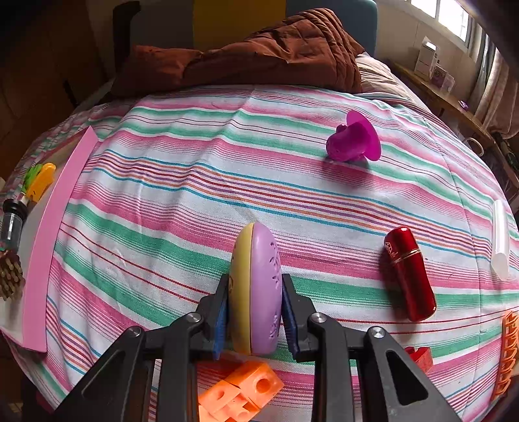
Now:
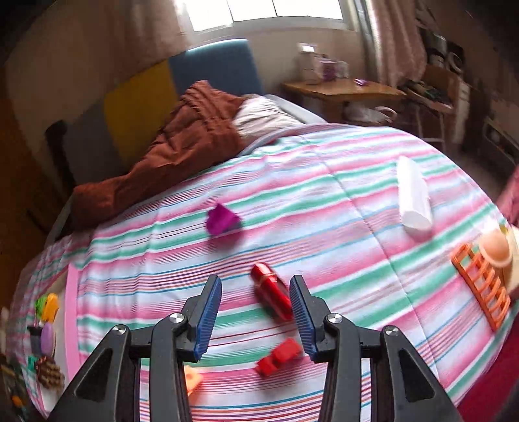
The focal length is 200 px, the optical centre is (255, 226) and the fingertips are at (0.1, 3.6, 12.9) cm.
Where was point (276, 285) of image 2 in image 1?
[423, 269]
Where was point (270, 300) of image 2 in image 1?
[406, 285]
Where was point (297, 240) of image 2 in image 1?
[425, 220]
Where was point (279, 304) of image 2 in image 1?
[417, 295]
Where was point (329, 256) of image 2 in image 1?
[447, 257]
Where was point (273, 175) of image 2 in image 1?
[401, 134]
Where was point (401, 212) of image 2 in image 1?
[496, 251]
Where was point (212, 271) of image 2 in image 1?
[325, 205]
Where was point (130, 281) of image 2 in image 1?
[176, 170]
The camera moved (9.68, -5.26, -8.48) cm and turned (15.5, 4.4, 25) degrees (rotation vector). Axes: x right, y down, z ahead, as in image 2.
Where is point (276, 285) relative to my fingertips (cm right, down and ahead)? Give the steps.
Same point in image 1: (423, 269)
Lens distortion: too large to triangulate
Depth by eye ≈ 19.0 cm
Right of the camera ≈ 2.1 cm
Down from the camera ≈ 5.8 cm
Offset = (right, down, depth) - fingertips = (2.1, 5.8, 19.0) - (0.1, 3.6, 12.9) = (2.0, 2.2, 6.1) cm
Between the fingers? no
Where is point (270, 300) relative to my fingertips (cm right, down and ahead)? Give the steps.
Same point in image 1: (406, 285)
Lens distortion: too large to triangulate
Depth by eye ≈ 19.0 cm
Right of the camera ≈ 1.5 cm
Down from the camera ≈ 7.4 cm
Offset = (right, down, depth) - fingertips = (1.5, 7.4, 19.0) - (0.1, 3.6, 12.9) = (1.4, 3.8, 6.1) cm
Between the fingers? no
